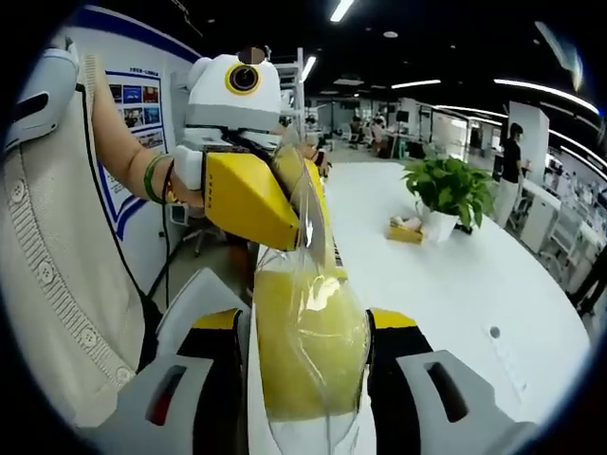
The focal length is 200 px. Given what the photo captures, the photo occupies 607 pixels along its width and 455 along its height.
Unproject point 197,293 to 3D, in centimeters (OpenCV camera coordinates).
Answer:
(-21.3, 13.8, 33.9)

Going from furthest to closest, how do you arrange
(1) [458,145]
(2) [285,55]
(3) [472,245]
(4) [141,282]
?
(1) [458,145], (2) [285,55], (4) [141,282], (3) [472,245]

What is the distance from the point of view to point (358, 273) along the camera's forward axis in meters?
0.558

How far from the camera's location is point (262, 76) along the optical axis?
0.123 meters

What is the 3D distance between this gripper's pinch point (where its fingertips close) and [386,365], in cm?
7.4

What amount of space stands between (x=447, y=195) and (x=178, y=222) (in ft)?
6.832

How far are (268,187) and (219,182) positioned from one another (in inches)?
0.75

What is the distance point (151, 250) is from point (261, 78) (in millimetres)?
1971

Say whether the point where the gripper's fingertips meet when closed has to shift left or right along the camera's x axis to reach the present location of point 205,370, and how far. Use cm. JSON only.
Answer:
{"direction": "left", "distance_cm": 4.7}

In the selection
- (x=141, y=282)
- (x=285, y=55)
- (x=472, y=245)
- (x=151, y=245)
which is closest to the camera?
(x=472, y=245)

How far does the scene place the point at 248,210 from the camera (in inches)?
2.60

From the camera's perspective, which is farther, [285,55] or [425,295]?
[285,55]

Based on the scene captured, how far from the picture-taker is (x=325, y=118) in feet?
18.566

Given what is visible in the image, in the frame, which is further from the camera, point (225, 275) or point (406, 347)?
point (225, 275)

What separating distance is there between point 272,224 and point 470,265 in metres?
0.756

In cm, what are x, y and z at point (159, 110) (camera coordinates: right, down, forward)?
(-152.8, -119.4, 142.9)

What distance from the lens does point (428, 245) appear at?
25.24 inches

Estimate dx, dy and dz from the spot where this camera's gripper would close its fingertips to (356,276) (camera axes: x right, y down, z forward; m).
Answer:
(0.135, 0.095, 0.419)

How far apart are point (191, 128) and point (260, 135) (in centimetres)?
5.8

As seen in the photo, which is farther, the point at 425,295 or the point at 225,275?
the point at 225,275

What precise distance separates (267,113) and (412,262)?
0.611m

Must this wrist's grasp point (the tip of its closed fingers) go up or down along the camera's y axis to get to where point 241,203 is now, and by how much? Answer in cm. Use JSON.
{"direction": "up", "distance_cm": 6.2}

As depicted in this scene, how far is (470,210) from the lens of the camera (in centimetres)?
50.9

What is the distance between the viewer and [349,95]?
204.71 inches

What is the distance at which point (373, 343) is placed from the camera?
69mm

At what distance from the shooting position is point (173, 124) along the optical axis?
68.30 inches

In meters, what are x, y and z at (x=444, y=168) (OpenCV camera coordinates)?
(0.457, -0.183, 0.523)
